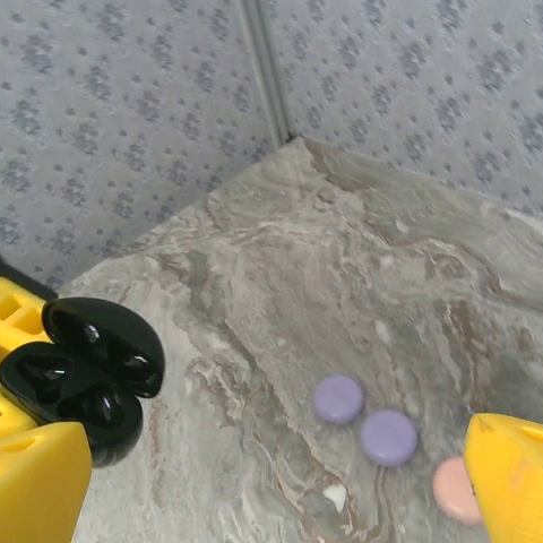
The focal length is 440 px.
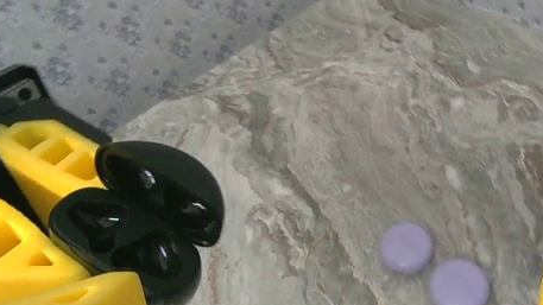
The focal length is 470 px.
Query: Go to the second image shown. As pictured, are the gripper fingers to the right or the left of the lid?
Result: right
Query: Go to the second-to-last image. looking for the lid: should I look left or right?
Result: left
